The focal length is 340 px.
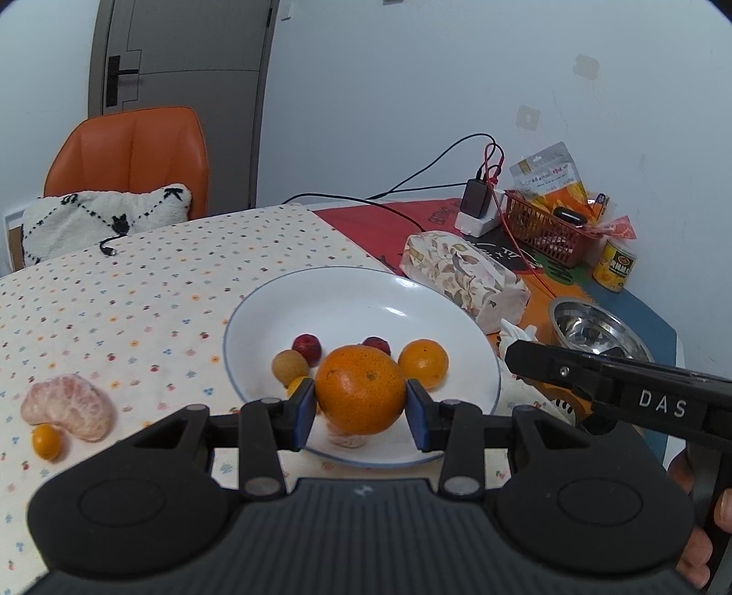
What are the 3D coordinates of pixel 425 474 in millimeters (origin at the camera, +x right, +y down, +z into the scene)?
(41, 110, 202)

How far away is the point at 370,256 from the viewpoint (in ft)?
1.423

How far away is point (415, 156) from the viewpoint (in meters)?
0.920

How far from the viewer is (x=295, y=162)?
4.522 feet

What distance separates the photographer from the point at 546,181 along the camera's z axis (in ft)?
1.981

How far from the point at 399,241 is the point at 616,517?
479 mm

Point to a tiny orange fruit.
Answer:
(45, 440)

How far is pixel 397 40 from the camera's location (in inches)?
31.75

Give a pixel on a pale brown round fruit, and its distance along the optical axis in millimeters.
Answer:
(289, 366), 228 millimeters

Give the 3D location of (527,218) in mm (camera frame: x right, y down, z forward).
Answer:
(329, -176, 609)

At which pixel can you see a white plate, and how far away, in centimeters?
(347,293), 31.9 centimeters

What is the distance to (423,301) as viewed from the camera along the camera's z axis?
1.036ft

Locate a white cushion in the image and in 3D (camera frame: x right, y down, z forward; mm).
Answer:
(104, 220), at (-579, -193, 588)

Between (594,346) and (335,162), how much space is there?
1107 mm

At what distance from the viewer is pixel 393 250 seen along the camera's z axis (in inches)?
18.52

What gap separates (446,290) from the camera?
354 millimetres

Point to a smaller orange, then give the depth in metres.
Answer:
(423, 363), 0.242 metres

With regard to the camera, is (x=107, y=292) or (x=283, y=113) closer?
(x=107, y=292)

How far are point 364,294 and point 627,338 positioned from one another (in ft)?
1.041

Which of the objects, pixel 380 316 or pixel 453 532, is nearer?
pixel 453 532

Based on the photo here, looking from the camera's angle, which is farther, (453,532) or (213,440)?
(213,440)

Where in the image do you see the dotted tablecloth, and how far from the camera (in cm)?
(137, 293), 30.1 cm

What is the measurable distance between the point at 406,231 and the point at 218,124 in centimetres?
138.0
